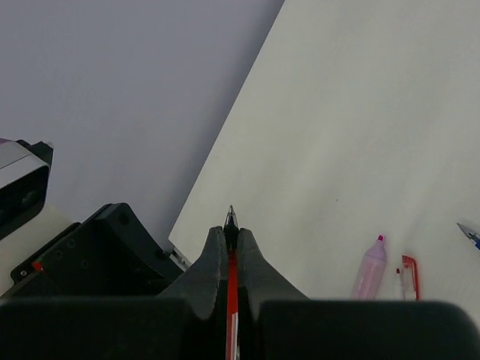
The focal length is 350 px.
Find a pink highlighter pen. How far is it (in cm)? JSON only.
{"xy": [372, 267], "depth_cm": 36.4}
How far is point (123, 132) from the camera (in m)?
0.601
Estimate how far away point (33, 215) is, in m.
0.197
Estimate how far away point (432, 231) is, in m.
0.342
